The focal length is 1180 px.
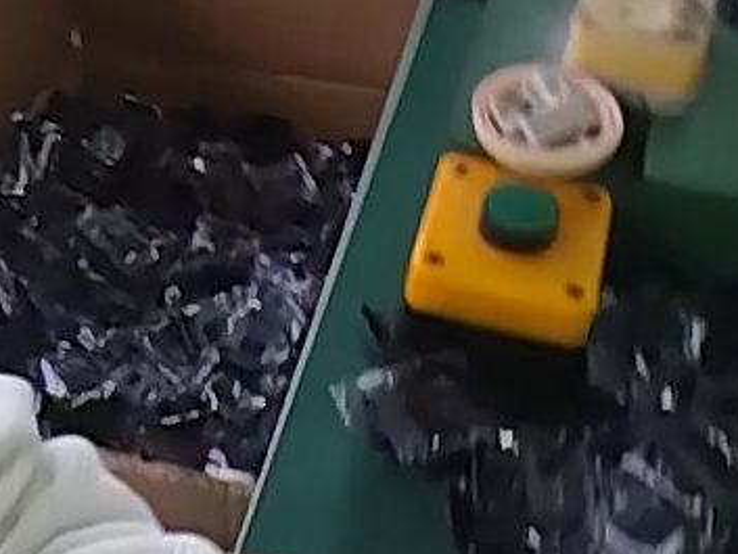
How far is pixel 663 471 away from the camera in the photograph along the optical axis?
16.46 inches

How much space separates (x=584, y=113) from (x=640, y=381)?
108 millimetres

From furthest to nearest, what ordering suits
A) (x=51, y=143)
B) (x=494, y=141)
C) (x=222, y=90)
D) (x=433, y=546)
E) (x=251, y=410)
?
1. (x=222, y=90)
2. (x=51, y=143)
3. (x=251, y=410)
4. (x=494, y=141)
5. (x=433, y=546)

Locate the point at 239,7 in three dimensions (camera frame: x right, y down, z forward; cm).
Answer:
(-9.7, -20.1, 87.4)

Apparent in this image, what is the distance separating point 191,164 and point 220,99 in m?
0.086

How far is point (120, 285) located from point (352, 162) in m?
0.237

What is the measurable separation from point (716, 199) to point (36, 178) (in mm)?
464

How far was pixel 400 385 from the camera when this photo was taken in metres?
0.450

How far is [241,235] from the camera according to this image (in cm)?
72.4

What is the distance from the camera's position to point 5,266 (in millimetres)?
677

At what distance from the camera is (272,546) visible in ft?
1.360

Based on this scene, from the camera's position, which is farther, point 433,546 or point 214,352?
point 214,352

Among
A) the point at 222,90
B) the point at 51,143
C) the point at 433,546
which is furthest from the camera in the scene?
the point at 222,90

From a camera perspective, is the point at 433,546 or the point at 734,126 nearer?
the point at 433,546

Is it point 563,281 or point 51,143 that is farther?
point 51,143

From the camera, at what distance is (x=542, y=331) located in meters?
0.436

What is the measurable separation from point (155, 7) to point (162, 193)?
0.187m

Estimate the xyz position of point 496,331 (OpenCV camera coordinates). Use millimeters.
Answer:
(47, 20, 442)

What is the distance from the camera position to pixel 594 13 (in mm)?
493

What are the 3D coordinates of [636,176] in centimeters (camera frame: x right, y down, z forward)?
(10.4, -3.9, 46.8)

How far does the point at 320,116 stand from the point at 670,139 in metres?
0.432

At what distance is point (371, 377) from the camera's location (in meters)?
0.455

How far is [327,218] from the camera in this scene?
0.762m
